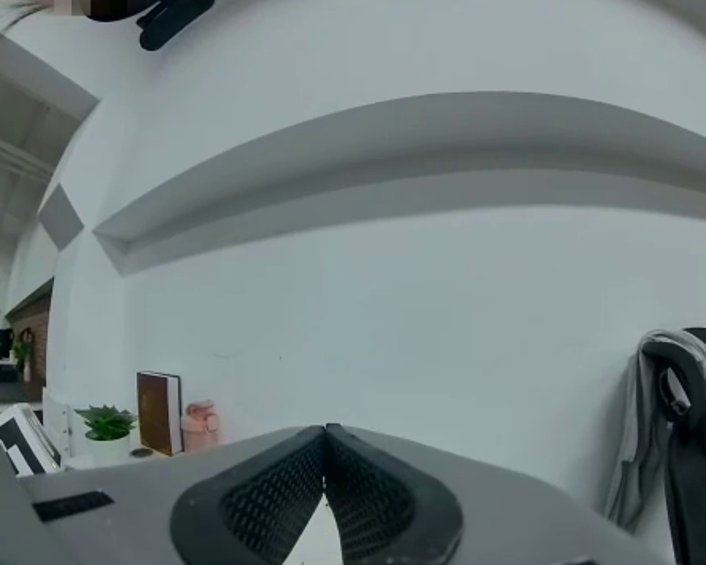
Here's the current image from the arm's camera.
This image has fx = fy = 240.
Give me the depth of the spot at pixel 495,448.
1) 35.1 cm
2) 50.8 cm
1
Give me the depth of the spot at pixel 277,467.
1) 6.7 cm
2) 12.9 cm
1
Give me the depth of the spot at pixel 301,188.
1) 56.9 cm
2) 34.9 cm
1
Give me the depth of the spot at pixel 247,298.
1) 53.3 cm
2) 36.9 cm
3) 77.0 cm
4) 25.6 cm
1
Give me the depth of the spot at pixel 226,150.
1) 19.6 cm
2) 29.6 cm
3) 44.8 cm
3
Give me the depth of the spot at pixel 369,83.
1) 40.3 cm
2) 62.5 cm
1
